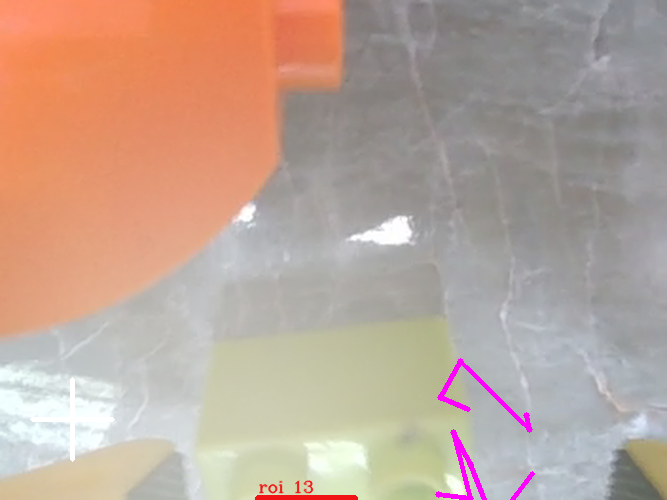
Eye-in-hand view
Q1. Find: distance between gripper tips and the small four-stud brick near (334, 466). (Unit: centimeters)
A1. 1.2 cm.

